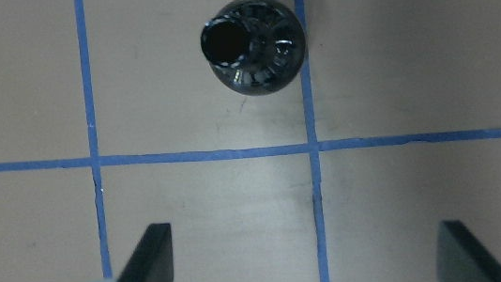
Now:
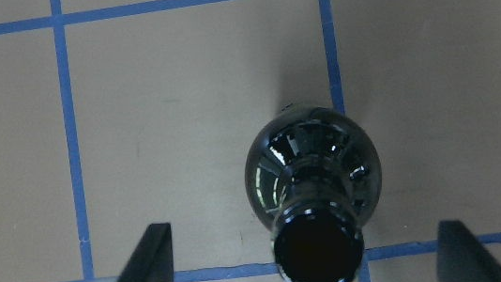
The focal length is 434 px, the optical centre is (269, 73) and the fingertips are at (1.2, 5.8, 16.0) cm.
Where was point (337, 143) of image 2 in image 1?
[274, 20]
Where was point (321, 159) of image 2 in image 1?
[259, 22]
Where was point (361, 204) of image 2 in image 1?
[284, 66]
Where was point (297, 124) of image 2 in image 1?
[247, 4]
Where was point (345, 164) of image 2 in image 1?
[276, 35]
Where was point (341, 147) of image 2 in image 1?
[276, 23]
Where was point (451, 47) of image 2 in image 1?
out of view
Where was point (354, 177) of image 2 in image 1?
[279, 43]
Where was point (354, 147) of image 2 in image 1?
[287, 27]
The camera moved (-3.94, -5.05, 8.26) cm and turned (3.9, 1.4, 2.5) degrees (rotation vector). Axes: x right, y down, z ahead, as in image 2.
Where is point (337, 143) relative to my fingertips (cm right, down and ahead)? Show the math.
Same point in image 1: (274, 20)
Lens distortion: small
Corrected for the turn = (274, 20) rotated by (-3.9, -1.4, -2.5) degrees = (262, 50)
Shift in y = 50 − 143 = -93 px
Pixels from centre = 50 − 73 = -23 px
Depth = (focal length × move down − pixels from centre × move ahead) ÷ shift = (434 × (-5.05) − (-23) × 8.26) ÷ (-93) = (-2191.7 − (-189.98)) ÷ (-93) = -2001.72 ÷ (-93) = 21.5 cm
Right of the camera = (x − centre x) × depth ÷ focal length = (337 − 269) × 21.5 ÷ 434 = 3.4 cm
Down from the camera = (y − centre y) × depth ÷ focal length = (143 − 73) × 21.5 ÷ 434 = 3.5 cm
Offset = (right, down, depth) − fingertips = (3.4, 3.5, 21.5) − (1.2, 5.8, 16.0) = (2.2, -2.3, 5.5) cm
Between the fingers? no
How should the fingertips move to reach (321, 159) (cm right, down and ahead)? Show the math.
Same point in image 1: (259, 22)
Lens distortion: small
Corrected for the turn = (259, 22) rotated by (-3.9, -1.4, -2.5) degrees = (247, 52)
Shift in y = 52 − 159 = -107 px
Pixels from centre = 52 − 73 = -21 px
Depth = (focal length × move down − pixels from centre × move ahead) ÷ shift = (434 × (-5.05) − (-21) × 8.26) ÷ (-107) = (-2191.7 − (-173.46)) ÷ (-107) = -2018.24 ÷ (-107) = 18.9 cm
Right of the camera = (x − centre x) × depth ÷ focal length = (321 − 269) × 18.9 ÷ 434 = 2.3 cm
Down from the camera = (y − centre y) × depth ÷ focal length = (159 − 73) × 18.9 ÷ 434 = 3.7 cm
Offset = (right, down, depth) − fingertips = (2.3, 3.7, 18.9) − (1.2, 5.8, 16.0) = (1.1, -2.1, 2.9) cm
Between the fingers? no
